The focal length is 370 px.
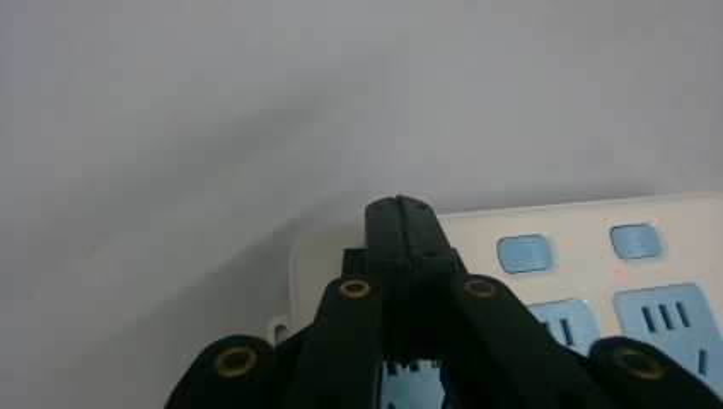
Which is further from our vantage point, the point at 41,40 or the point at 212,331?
the point at 41,40

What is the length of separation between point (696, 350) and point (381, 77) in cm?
15.5

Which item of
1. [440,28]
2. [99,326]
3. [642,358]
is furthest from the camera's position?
[440,28]

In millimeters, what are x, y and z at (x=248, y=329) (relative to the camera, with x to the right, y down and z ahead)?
(-41, 45, 132)

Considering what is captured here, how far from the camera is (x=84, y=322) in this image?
126 mm

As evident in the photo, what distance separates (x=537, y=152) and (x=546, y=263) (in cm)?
6.7

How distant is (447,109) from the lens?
0.171 m

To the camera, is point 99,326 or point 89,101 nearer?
point 99,326

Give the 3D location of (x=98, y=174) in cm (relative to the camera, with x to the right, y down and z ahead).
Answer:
(-10.2, -1.2, 14.2)

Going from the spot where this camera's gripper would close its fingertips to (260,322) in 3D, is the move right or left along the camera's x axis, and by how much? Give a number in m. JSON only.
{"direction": "left", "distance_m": 0.046}

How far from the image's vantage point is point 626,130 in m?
0.181

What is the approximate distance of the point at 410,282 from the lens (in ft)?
0.255

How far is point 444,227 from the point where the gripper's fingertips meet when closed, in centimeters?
2.1

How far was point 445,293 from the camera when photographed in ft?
0.242

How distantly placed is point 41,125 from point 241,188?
0.082m

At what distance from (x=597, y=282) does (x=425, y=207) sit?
0.235 feet

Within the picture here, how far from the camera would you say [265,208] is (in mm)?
146

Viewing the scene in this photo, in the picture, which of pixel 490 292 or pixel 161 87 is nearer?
pixel 490 292

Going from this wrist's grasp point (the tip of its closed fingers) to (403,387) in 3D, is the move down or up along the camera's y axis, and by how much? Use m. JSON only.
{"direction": "down", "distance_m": 0.036}

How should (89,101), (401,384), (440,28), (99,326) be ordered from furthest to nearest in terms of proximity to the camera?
(440,28) → (89,101) → (99,326) → (401,384)

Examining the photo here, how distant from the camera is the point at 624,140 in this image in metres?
0.179

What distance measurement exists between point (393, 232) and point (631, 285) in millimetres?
95

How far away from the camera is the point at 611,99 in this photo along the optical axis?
0.186 m

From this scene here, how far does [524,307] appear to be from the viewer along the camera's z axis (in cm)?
6.6

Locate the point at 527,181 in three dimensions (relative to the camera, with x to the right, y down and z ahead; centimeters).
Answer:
(7.4, -1.0, 16.5)

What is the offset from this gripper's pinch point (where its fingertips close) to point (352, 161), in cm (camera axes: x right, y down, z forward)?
(-1.4, -2.6, 4.4)
